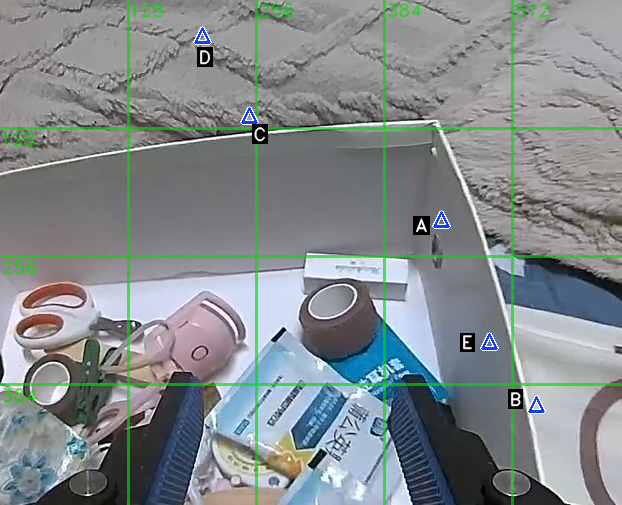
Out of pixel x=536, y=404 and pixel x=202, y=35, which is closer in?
Pixel x=536, y=404 sits closer.
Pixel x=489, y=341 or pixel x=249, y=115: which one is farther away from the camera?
Pixel x=249, y=115 is more distant.
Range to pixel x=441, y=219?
The depth is 263 mm.
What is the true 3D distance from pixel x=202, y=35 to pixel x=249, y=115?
I get 81 mm.
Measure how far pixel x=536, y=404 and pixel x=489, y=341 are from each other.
I get 93 mm.
